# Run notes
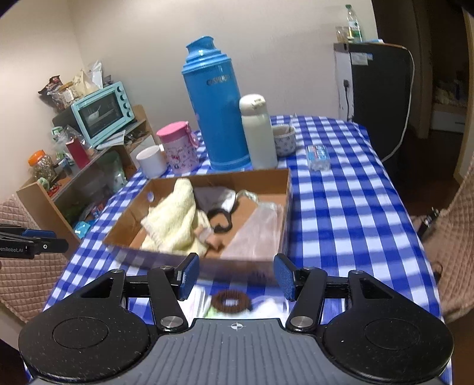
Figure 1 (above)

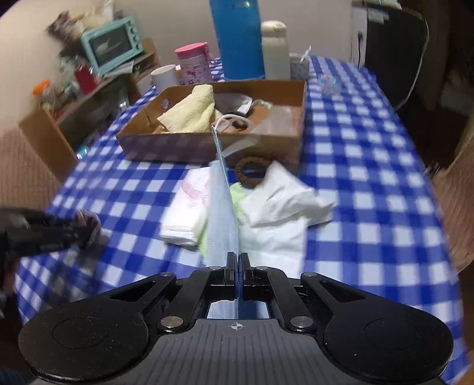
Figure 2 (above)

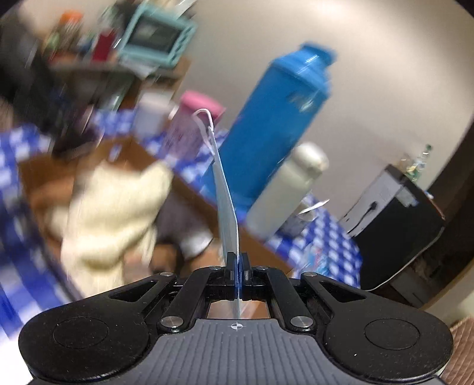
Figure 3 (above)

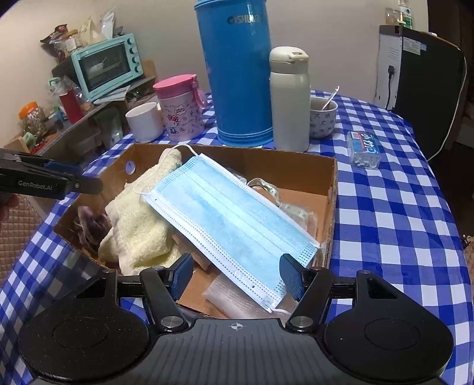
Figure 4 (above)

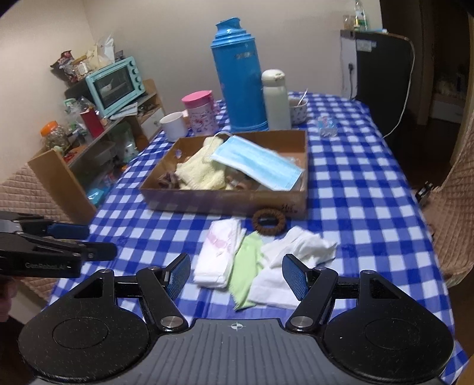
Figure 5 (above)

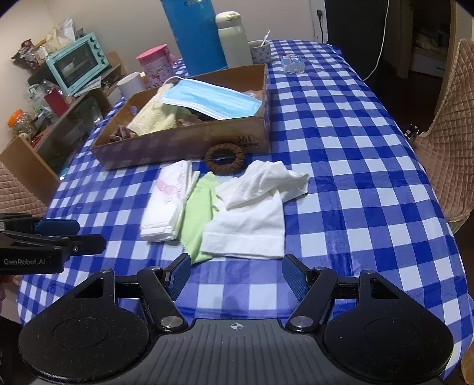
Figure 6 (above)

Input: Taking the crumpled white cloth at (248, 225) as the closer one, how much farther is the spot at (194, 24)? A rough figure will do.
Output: 158 mm.
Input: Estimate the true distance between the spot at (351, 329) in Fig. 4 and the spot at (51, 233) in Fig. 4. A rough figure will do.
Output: 485 mm.
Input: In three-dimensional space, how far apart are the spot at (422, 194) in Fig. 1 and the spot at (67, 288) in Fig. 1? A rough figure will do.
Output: 2076 mm.
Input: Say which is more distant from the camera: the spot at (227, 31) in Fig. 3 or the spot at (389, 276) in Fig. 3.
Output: The spot at (227, 31) in Fig. 3.
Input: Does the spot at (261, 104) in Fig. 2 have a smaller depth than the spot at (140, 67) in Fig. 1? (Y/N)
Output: Y.
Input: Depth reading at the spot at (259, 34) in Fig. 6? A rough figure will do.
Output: 969 mm.
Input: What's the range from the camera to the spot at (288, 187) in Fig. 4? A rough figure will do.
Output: 308 mm.
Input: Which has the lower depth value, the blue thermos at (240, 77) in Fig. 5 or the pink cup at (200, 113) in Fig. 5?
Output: The blue thermos.
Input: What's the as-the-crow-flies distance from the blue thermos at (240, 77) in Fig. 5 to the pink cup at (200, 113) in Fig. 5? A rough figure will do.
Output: 175 mm.
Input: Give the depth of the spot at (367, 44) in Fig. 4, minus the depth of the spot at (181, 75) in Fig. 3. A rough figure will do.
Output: -470 mm.
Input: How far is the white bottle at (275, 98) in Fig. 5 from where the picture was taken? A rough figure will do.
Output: 528 mm.
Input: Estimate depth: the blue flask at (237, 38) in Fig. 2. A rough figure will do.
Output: 439 mm.
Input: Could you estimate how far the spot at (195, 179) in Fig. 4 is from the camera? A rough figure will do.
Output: 241 mm.
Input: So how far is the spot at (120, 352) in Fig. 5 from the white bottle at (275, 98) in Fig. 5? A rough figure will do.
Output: 596 mm.
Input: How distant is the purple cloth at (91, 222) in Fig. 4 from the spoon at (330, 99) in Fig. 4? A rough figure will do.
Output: 477 mm.
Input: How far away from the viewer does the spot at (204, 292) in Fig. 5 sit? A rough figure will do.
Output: 318 mm.
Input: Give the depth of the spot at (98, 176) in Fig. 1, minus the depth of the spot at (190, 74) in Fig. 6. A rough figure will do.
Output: 587 mm.
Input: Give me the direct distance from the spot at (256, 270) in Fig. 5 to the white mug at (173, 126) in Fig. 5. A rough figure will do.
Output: 551 mm.
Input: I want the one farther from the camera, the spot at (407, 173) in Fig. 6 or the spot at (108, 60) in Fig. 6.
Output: The spot at (108, 60) in Fig. 6.
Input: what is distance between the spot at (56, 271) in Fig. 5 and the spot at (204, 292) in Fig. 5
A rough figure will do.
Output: 233 mm.
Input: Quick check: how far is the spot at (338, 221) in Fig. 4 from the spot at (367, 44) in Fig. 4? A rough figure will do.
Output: 967 mm.
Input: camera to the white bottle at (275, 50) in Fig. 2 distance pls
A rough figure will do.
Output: 429 mm.
